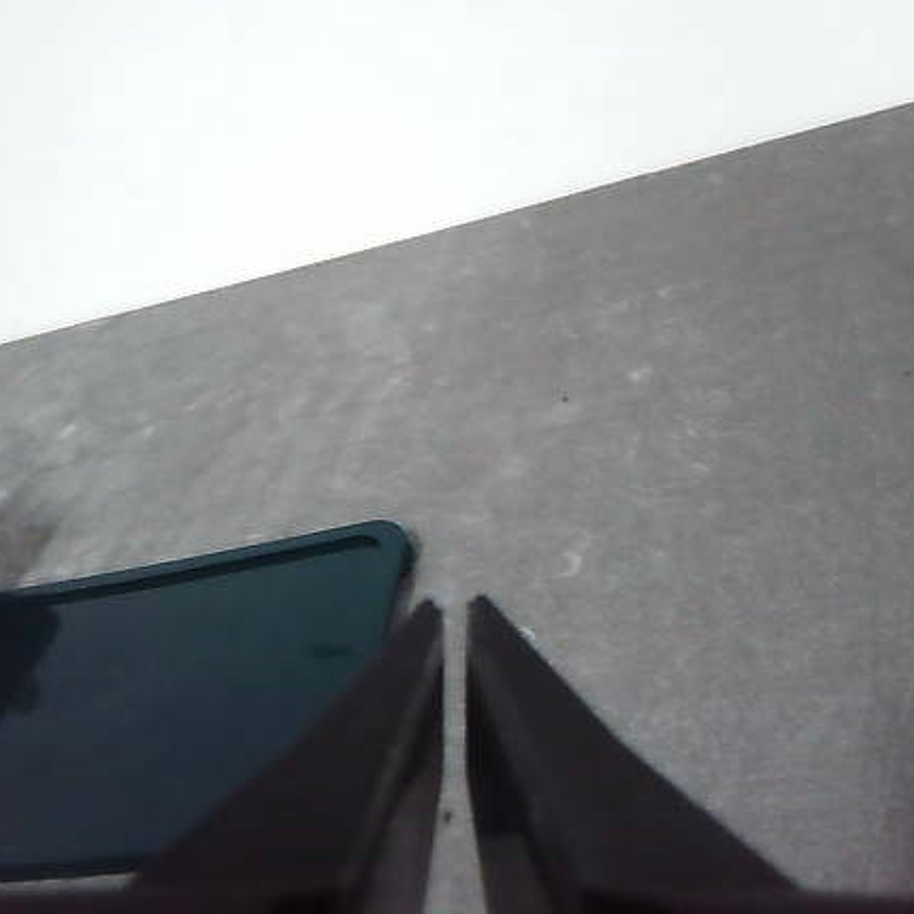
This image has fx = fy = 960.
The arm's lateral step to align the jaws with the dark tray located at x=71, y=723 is 162 millimeters to the left.
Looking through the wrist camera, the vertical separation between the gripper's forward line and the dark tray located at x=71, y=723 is 207 millimeters down.
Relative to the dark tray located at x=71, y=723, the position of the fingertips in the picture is higher.
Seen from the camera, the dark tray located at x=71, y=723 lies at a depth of 413 millimeters.
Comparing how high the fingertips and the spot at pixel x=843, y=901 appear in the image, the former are higher.
